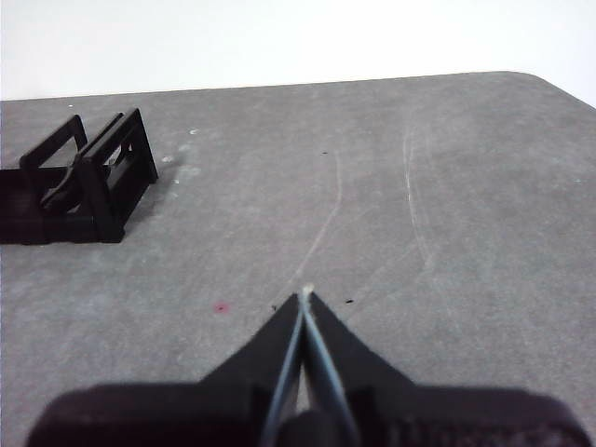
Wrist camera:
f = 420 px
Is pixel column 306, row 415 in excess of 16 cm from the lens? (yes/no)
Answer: no
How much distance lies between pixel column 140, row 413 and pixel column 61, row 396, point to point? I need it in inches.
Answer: roughly 9.0 in
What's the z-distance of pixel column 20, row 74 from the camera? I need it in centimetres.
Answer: roughly 68.9 cm
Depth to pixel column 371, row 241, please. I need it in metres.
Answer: roughly 0.340 m
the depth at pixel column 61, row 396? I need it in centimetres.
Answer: roughly 23.6 cm
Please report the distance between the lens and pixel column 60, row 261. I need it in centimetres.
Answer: roughly 33.8 cm
